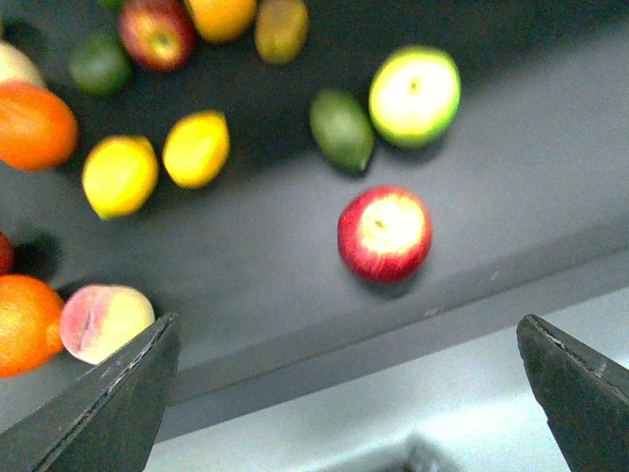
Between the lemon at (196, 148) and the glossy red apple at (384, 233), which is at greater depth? The more distant is the lemon.
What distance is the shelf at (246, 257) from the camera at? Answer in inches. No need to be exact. I'd say 15 in.
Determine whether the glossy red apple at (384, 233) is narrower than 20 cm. yes
